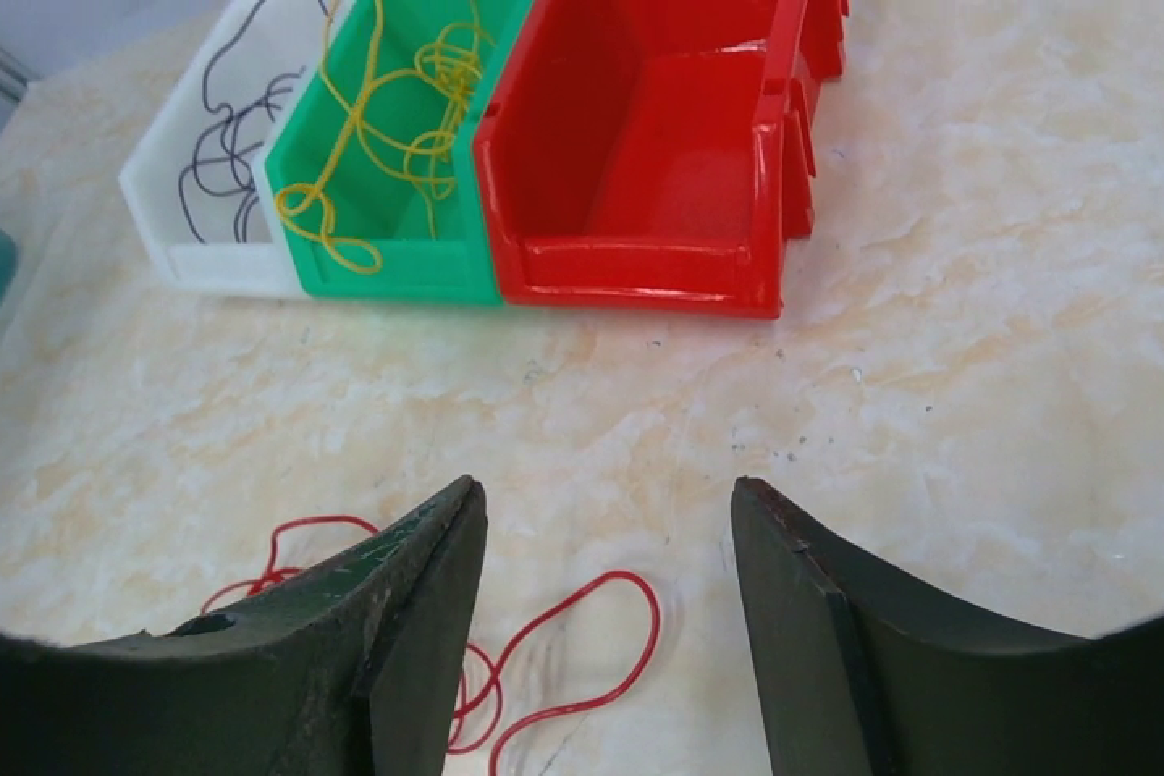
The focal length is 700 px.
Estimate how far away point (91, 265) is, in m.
0.511
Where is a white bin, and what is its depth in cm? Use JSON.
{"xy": [217, 254], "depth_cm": 37.6}
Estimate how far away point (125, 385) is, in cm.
43.0
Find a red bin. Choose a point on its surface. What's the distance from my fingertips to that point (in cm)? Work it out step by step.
Where the fingertips would meet: at (610, 489), depth ≈ 14.9 cm
Red bin: at (645, 157), depth ≈ 34.5 cm
Ahead = object depth - fingertip depth = 34.5 - 14.9 = 19.6 cm
Right of the fingertips ≈ 1.2 cm
Down from the fingertips ≈ -13.7 cm
Total distance = √(ahead² + right² + down²) = √(19.6² + 1.2² + (-13.7)²) = 23.9 cm
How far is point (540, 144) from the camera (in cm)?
29.8
